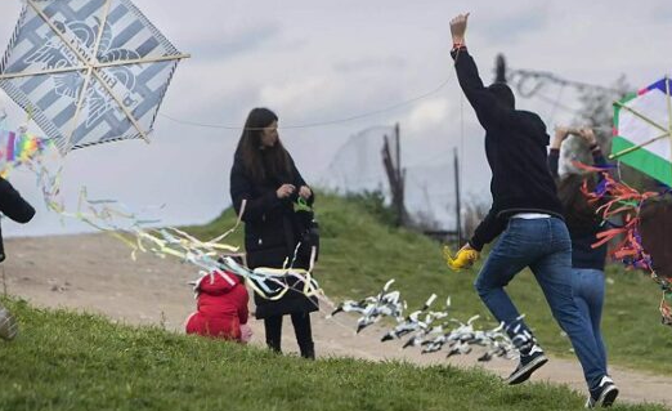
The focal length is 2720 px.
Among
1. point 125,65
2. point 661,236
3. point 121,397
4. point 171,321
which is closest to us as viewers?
point 121,397

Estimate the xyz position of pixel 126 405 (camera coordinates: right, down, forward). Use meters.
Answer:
(-1.12, 1.07, 14.54)

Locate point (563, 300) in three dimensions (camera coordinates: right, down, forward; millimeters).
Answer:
(1432, 601, 17134)

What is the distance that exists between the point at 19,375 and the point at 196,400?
3.66 feet

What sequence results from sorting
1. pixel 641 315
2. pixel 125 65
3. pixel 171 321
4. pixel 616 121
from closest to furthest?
pixel 125 65
pixel 616 121
pixel 171 321
pixel 641 315

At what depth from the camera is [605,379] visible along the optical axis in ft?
56.4

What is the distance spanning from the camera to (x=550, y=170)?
1818 cm

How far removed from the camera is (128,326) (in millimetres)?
22212

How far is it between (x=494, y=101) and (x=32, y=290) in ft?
57.6

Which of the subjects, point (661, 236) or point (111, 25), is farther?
point (661, 236)

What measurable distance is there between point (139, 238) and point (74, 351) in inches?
72.9

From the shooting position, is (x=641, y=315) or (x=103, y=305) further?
(x=641, y=315)

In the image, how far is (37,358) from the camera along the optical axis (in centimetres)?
1663

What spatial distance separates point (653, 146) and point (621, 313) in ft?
54.2

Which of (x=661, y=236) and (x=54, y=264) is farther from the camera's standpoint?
(x=661, y=236)

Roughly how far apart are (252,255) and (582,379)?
630 centimetres

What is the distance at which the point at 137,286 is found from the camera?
37170 millimetres

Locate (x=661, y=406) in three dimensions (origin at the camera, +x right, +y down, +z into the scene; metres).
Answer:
(2.17, 1.34, 18.16)

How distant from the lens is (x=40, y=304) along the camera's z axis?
29.6m

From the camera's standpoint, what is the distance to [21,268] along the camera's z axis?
3702 cm

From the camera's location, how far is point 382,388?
55.9 feet

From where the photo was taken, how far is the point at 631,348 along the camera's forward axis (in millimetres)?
31985

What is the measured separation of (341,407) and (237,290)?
6177 mm
